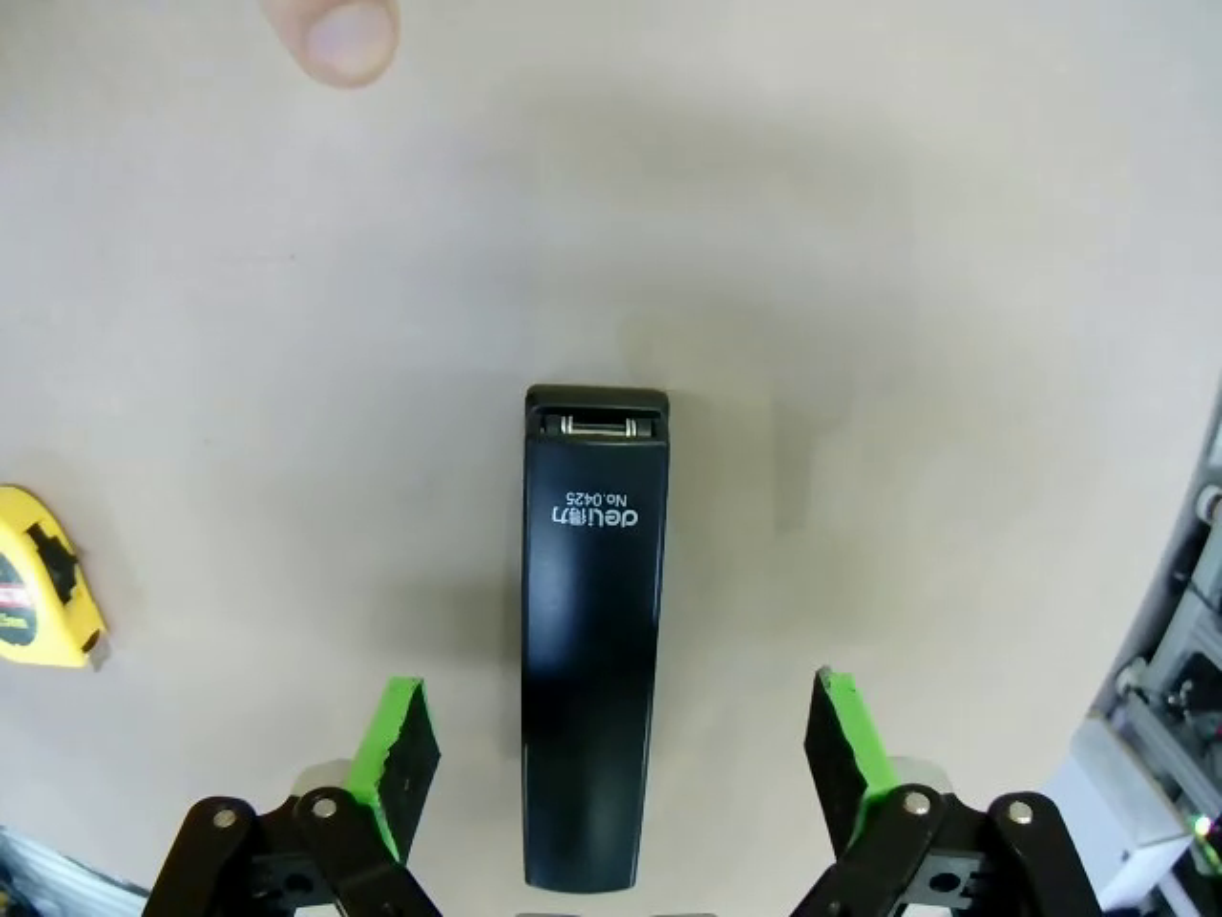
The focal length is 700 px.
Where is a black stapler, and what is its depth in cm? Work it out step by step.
Location: (594, 633)
Endpoints: (521, 638), (657, 641)
Size in pixels = √((657 − 521)² + (641 − 638)²) = 136 px
Real size ≈ 2.7 cm
Distance = focal length × real size / size in pixels = 700 × 2.7 / 136 = 13.9 cm
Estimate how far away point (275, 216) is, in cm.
14.1
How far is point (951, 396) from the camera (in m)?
0.163
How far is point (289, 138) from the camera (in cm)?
13.4
